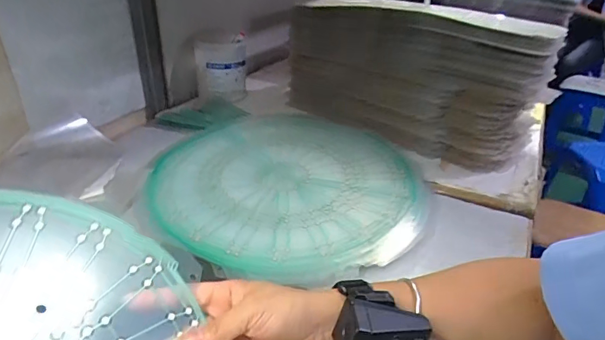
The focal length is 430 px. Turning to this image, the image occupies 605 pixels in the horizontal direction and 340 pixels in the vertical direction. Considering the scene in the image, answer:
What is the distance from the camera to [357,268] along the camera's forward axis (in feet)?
1.465

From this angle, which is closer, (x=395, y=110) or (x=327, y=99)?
(x=395, y=110)

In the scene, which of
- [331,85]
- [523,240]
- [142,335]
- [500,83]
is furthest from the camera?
[331,85]

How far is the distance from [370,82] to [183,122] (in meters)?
0.333

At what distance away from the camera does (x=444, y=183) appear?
1.997 feet

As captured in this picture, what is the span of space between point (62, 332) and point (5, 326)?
3.5 centimetres

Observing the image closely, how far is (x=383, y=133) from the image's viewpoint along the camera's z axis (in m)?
0.699

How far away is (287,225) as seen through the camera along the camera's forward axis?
506 millimetres

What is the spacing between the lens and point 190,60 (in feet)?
2.709

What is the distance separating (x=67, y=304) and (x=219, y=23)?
987 millimetres

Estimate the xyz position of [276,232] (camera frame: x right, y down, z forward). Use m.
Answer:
(-0.029, 0.071, 0.492)

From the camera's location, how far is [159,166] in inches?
23.98

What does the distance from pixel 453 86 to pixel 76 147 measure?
565 millimetres

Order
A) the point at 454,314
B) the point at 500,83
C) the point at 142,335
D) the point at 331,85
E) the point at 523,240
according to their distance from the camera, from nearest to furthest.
the point at 142,335
the point at 454,314
the point at 523,240
the point at 500,83
the point at 331,85

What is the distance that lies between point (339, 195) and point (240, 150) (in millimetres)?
181

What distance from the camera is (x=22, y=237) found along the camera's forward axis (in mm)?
324

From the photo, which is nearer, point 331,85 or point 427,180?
point 427,180

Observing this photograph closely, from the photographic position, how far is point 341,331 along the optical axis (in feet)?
0.984

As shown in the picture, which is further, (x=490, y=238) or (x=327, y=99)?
(x=327, y=99)

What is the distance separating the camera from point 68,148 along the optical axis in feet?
2.076

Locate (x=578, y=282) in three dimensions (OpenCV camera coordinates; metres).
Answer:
(0.182, 0.074, 0.285)

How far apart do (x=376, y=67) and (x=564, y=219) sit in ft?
2.857

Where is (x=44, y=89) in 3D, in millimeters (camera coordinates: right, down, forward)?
(-358, -111, 598)
